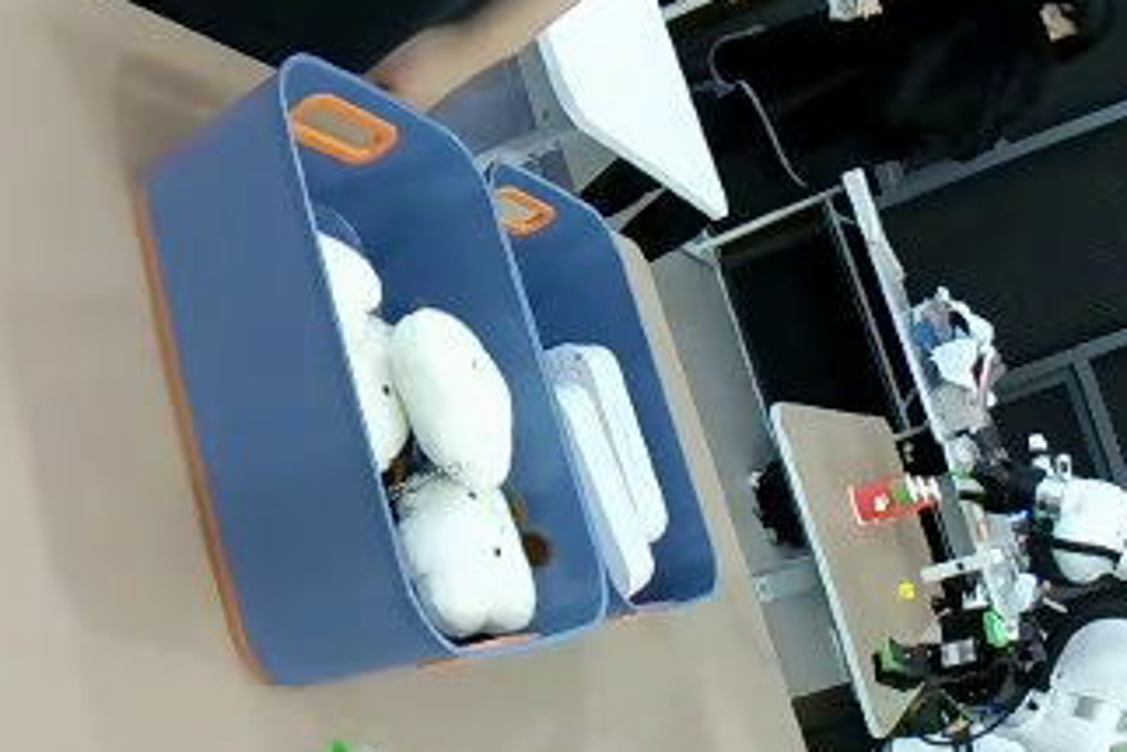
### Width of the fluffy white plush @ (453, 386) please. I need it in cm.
5.3 centimeters

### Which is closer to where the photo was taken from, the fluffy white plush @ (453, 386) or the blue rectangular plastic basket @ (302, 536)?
the blue rectangular plastic basket

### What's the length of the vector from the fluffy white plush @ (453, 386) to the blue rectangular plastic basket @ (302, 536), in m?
0.135 meters

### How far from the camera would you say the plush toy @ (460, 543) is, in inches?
24.5 inches

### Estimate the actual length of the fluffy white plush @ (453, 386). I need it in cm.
9.7 centimeters

